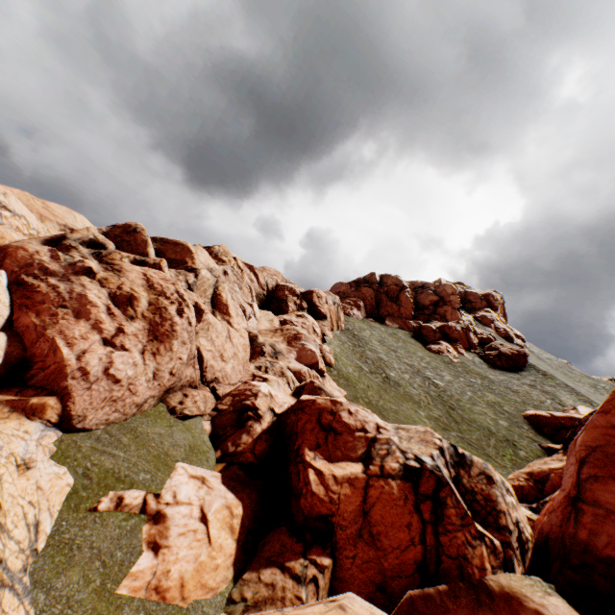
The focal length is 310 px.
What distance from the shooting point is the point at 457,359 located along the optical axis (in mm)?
52156

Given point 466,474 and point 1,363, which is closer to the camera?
point 1,363

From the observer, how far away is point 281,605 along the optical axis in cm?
830

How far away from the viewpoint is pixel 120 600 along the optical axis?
709 centimetres

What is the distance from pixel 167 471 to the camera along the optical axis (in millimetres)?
10180

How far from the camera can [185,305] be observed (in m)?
14.4

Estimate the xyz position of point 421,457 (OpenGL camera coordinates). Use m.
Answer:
(4.56, -6.02, -12.30)

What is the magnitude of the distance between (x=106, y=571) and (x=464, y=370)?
51.2 m

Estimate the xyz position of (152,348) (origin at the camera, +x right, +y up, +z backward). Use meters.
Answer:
(-6.29, -1.65, -12.46)

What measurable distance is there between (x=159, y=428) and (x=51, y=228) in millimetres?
83058

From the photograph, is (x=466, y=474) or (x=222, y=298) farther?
(x=222, y=298)

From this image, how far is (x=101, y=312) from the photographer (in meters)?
11.8

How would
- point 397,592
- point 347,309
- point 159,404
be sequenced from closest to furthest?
point 397,592
point 159,404
point 347,309

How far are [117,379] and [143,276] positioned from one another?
18.0 feet

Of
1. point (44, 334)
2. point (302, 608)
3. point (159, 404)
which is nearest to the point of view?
point (302, 608)

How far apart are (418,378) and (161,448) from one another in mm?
35873

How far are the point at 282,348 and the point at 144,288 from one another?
49.3 feet

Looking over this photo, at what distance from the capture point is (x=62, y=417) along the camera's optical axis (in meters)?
9.59

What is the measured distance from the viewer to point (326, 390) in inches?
837

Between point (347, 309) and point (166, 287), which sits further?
point (347, 309)

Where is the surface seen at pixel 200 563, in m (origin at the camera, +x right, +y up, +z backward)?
(-2.95, -7.05, -8.47)

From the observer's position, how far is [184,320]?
13742mm

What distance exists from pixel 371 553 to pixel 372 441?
3.63m
